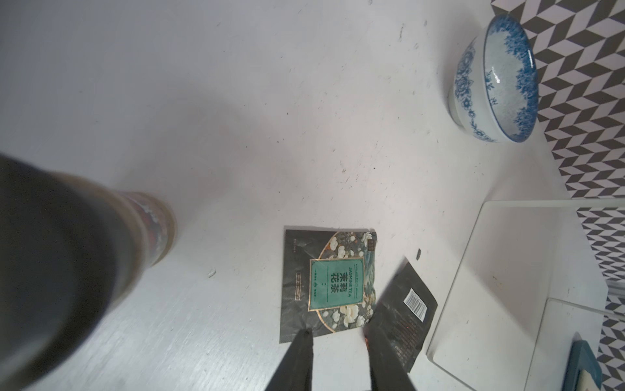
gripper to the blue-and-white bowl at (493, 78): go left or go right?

right

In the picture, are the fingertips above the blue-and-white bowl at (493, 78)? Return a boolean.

false

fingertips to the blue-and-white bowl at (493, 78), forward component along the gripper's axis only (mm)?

228

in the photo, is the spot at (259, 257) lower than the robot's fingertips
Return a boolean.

false

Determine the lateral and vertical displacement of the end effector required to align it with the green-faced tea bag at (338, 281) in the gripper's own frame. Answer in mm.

10 to the right and 53 down

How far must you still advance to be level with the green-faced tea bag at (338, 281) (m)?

0.081

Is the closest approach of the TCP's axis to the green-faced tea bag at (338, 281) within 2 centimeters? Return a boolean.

false

